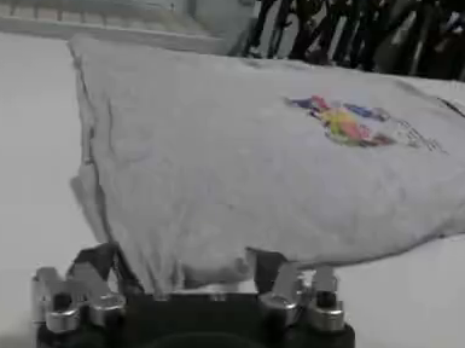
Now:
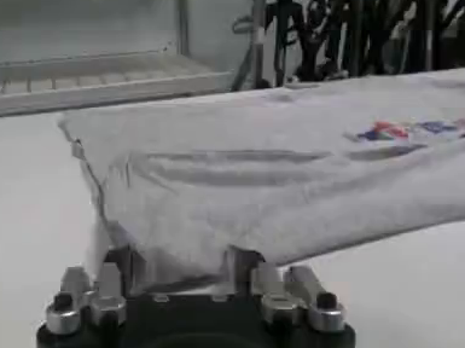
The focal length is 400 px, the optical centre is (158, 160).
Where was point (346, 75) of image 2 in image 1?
[334, 65]
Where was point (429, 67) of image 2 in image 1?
[411, 74]
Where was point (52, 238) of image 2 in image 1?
[29, 122]
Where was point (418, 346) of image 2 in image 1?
[246, 219]
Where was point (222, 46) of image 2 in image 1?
[226, 16]
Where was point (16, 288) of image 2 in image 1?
out of view
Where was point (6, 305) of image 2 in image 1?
out of view
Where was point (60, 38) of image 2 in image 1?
out of view
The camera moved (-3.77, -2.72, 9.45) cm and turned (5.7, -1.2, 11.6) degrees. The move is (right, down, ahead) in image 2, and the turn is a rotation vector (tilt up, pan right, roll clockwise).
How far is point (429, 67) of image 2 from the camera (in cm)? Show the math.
Match in image 1: (411, 74)
Lens distortion: small
Corrected for the turn = (411, 74) rotated by (-5.7, 1.2, -11.6) degrees = (399, 65)
Shift in x = 399 - 429 = -30 px
Pixels from centre = 399 - 158 = 241 px
Depth = (focal length * move right - pixels from centre * move ahead) / shift = (400 * (-3.77) - 241 * 9.45) / (-30) = (-1508 - 2277.45) / (-30) = -3785.45 / (-30) = 126.2 cm
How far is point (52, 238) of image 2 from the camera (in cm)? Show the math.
Match in image 1: (29, 122)
Lens distortion: small
Corrected for the turn = (29, 122) rotated by (-5.7, 1.2, -11.6) degrees = (37, 187)
Shift in y = 187 - 238 = -51 px
Pixels from centre = 187 - 160 = 27 px
Depth = (focal length * move down - pixels from centre * move ahead) / shift = (400 * (-2.72) - 27 * 9.45) / (-51) = (-1088 - 255.15) / (-51) = -1343.15 / (-51) = 26.3 cm
